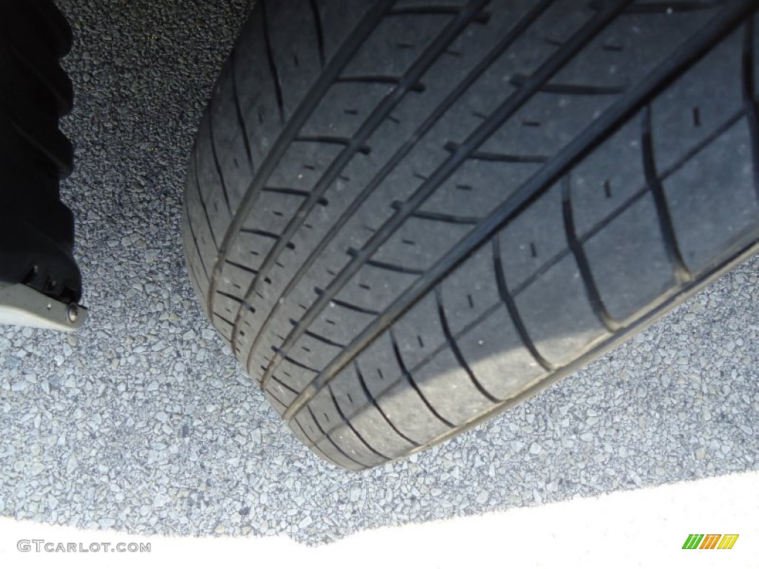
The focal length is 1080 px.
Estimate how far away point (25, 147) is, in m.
0.284
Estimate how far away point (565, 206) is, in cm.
24.5
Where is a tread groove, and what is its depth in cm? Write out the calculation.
Location: (661, 199)
Edges: (644, 107), (681, 283)
Apparent span = sqrt((681 - 644)**2 + (283 - 107)**2) = 180 px
Physical span ~ 4.0 cm
Depth = focal length * physical span / apparent span = 1080 * 4.0 / 180 = 24.0 cm
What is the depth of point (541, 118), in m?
0.241
